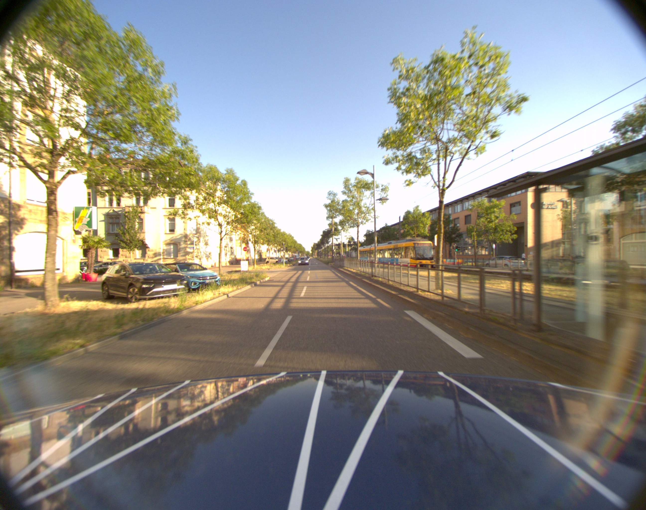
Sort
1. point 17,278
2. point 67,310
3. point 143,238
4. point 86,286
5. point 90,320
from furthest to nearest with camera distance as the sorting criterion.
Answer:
point 143,238
point 86,286
point 17,278
point 67,310
point 90,320

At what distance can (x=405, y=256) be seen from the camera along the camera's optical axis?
79.5ft

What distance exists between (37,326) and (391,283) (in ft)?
36.0

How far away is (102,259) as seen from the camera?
31445 mm

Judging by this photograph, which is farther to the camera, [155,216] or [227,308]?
[155,216]

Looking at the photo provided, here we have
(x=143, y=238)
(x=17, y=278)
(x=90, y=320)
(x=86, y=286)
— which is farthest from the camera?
(x=143, y=238)

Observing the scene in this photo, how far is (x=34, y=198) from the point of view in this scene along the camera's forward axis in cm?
1367

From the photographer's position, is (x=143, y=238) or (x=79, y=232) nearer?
(x=79, y=232)

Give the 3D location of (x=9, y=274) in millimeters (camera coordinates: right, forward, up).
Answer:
(-17138, 12330, -941)

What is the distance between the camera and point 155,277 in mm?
9256

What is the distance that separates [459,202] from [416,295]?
5378 centimetres

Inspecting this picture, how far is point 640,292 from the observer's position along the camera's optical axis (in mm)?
8672

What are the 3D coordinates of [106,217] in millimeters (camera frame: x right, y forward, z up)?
(-30202, 31407, 5578)

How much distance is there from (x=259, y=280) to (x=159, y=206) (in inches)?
1050

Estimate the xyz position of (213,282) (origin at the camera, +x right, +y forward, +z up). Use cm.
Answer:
(-550, 1123, -122)

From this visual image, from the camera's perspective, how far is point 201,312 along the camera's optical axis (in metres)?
7.26

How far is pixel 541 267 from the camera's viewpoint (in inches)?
136

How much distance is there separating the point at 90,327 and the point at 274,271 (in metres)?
21.3

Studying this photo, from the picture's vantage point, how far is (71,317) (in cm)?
659

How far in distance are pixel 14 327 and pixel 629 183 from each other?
43.4ft

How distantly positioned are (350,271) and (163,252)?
28184 millimetres

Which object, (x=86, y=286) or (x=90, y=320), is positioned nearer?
(x=90, y=320)

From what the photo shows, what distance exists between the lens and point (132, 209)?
2732 centimetres
